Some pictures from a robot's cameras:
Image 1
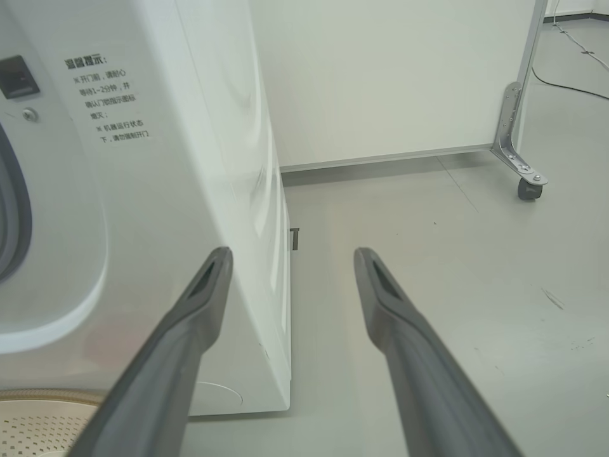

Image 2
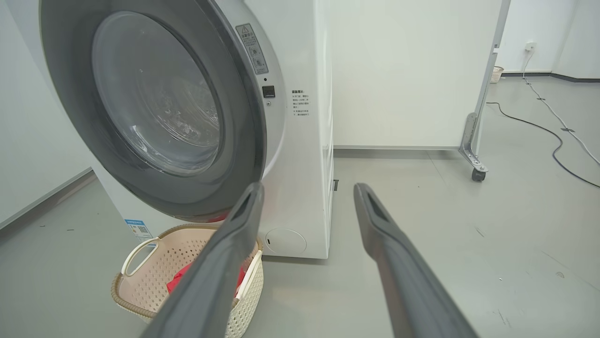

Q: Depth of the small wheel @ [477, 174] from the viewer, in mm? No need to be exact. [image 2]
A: It's 826 millimeters away.
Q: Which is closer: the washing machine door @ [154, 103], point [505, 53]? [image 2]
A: The washing machine door @ [154, 103] is in front.
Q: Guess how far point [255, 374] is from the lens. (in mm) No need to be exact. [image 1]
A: It's roughly 323 millimeters from the lens.
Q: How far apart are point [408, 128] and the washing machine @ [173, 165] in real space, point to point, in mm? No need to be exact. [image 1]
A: Approximately 694 millimeters.
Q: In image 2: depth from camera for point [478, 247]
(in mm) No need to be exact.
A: 595 millimeters, roughly.
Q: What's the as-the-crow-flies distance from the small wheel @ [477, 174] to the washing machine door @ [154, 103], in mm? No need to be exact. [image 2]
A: Around 1022 millimeters.
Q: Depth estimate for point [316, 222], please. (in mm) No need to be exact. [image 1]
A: Close to 733 millimeters.
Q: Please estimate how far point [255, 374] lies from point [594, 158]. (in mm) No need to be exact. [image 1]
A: Best guess: 978 millimeters.
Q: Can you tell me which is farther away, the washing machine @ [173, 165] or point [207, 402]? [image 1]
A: The more distant is point [207, 402].
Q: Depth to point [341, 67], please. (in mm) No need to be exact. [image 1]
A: Around 656 millimeters.
